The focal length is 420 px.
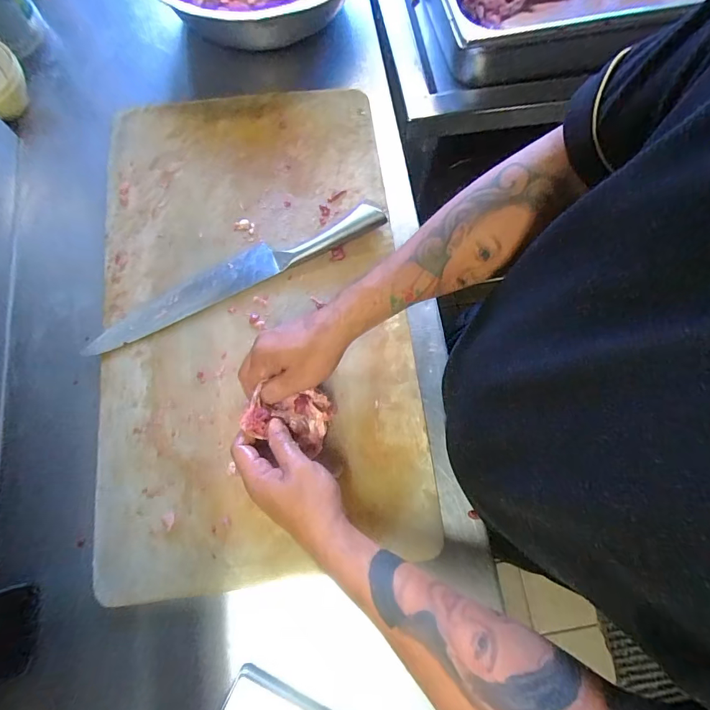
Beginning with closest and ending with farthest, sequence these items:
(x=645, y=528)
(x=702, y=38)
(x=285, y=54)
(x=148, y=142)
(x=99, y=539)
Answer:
(x=645, y=528), (x=702, y=38), (x=99, y=539), (x=148, y=142), (x=285, y=54)

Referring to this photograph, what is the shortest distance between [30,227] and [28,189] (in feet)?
0.22

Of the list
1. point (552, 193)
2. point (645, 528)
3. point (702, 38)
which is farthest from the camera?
point (552, 193)

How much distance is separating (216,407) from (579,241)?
370mm

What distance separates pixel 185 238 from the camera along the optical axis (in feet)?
1.66

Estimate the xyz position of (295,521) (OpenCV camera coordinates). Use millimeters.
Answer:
(-49, 139, 347)

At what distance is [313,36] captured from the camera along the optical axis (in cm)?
58.1

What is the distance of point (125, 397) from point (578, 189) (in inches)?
18.68

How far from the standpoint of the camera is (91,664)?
45.2 centimetres

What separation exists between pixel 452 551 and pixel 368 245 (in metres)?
0.36

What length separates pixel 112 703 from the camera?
439 mm

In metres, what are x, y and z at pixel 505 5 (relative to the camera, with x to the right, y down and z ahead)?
(0.229, -0.530, 0.633)

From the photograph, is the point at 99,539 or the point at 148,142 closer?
the point at 99,539

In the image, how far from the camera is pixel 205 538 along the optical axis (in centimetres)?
41.7

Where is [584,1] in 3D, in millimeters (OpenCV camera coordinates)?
(369, -568, 669)

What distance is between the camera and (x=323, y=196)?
1.721 feet

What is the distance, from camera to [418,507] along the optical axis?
16.93 inches

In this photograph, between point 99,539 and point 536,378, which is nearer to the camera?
point 536,378

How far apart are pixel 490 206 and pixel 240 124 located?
1.271 feet

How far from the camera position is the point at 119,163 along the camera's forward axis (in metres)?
0.54

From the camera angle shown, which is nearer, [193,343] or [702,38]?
[702,38]

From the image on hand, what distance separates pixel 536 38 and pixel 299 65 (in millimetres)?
327

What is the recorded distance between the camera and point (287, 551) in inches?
16.31
